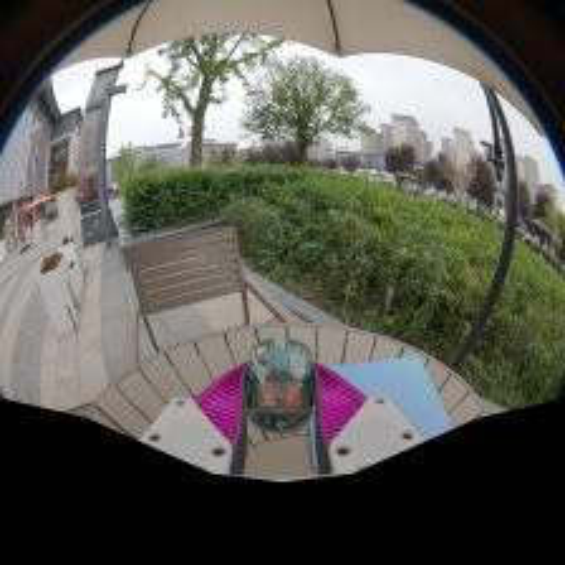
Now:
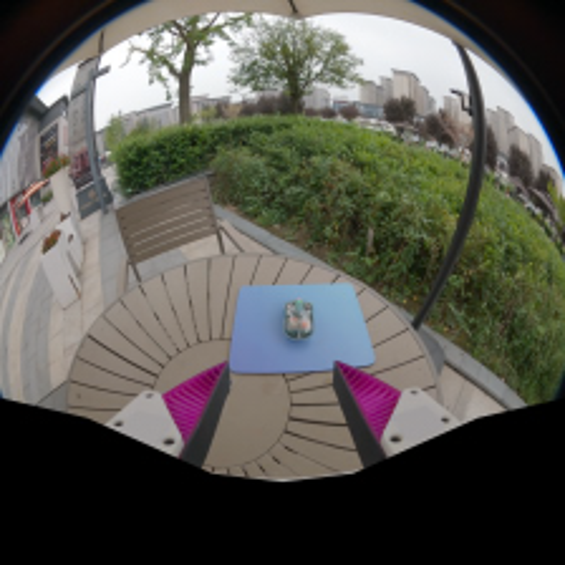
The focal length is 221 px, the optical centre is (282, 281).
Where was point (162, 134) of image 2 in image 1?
[174, 173]
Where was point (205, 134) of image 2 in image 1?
[217, 180]
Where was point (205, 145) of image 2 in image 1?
[217, 190]
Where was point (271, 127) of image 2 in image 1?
[282, 177]
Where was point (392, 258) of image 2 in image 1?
[412, 316]
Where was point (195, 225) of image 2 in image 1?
[219, 279]
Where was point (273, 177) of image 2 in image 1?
[287, 231]
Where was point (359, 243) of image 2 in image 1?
[376, 301]
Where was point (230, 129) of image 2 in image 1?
[243, 176]
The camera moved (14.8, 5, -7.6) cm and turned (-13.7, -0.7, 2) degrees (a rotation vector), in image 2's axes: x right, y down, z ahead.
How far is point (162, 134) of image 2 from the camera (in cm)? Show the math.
Same point in image 1: (174, 173)
Lens distortion: too large to triangulate
Estimated depth ≈ 222.6 cm
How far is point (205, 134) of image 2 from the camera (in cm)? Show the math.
Same point in image 1: (217, 180)
Lens distortion: too large to triangulate
Estimated depth ≈ 265.6 cm
